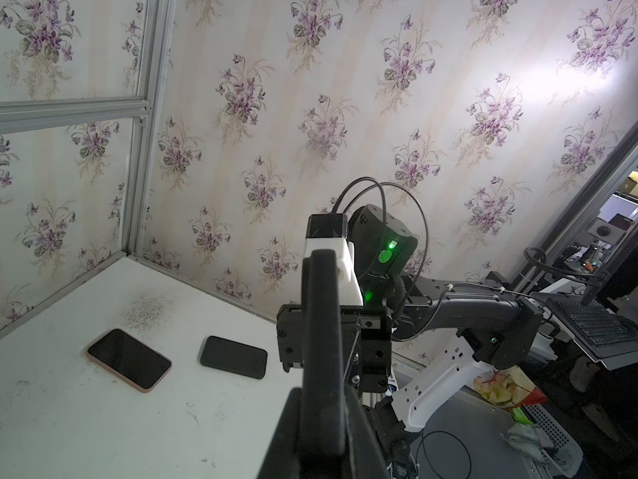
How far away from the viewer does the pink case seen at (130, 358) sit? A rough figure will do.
61 cm.
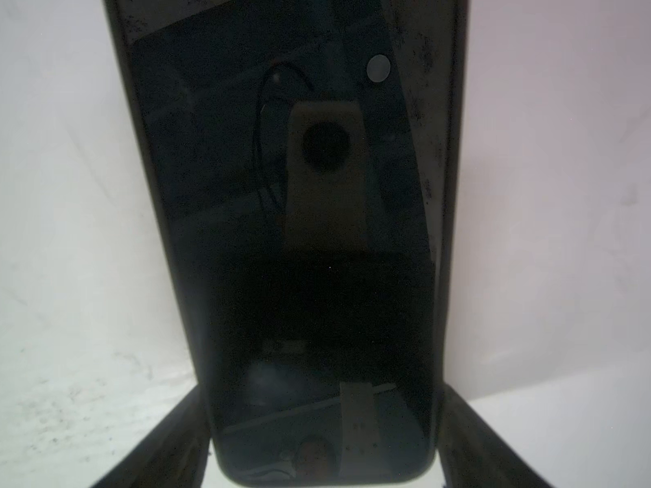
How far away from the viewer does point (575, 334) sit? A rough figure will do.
9 cm.
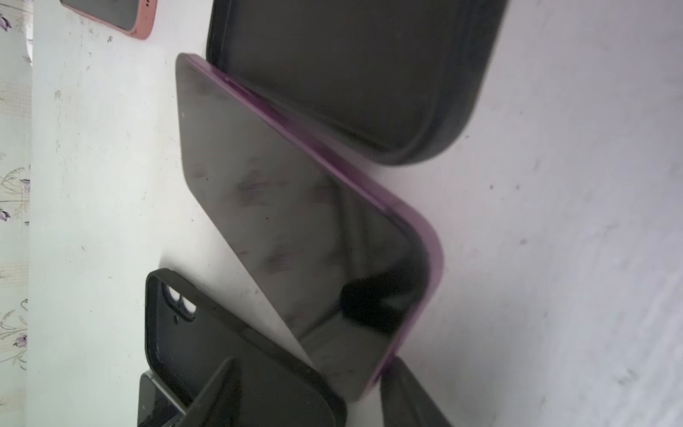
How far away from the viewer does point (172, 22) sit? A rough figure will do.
17 cm.
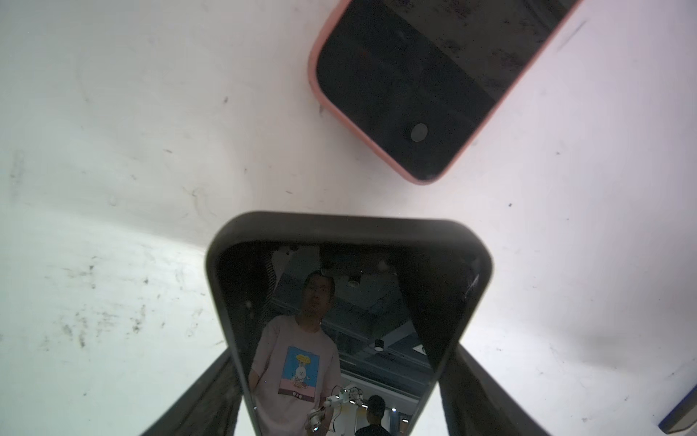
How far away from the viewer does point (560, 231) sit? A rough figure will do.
16 cm.
